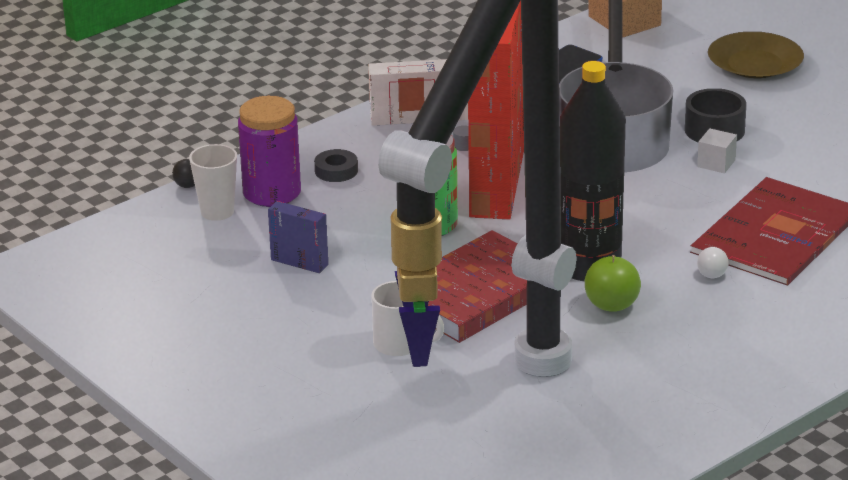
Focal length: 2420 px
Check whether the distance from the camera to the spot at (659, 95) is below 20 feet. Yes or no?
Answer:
Yes
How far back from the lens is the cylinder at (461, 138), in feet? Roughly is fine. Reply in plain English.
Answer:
12 feet or so.
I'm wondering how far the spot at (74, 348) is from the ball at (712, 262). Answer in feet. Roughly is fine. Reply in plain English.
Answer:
~3 feet
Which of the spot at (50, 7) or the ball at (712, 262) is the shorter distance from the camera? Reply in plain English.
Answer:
Going with the ball at (712, 262).
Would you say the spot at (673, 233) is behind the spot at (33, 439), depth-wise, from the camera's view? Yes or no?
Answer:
No
